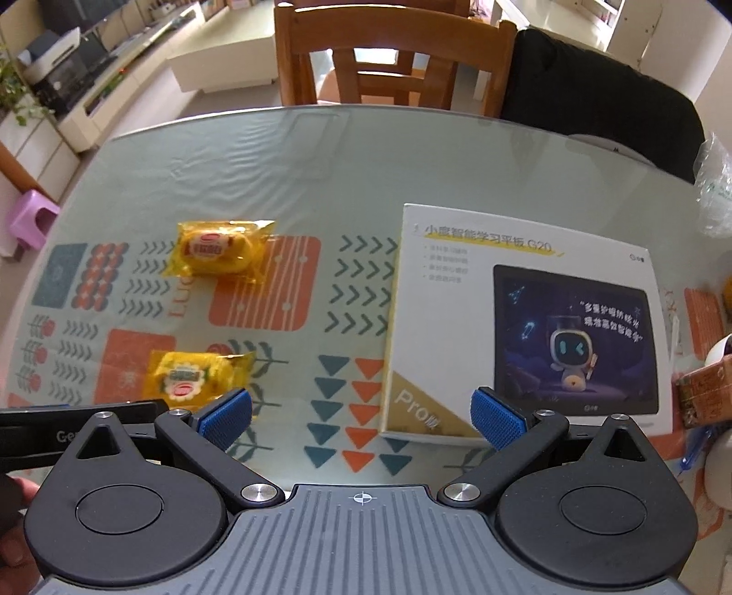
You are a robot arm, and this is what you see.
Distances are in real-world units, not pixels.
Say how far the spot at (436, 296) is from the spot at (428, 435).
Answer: about 9.4 cm
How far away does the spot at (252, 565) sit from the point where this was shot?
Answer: about 3.8 cm
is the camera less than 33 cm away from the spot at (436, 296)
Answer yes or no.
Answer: yes
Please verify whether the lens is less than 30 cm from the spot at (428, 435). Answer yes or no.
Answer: yes
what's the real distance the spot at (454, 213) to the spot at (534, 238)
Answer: about 7.0 cm
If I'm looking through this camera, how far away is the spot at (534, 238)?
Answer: about 24.7 cm
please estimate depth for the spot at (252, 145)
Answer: about 39.6 cm
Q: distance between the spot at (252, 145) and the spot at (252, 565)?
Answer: about 46.0 cm
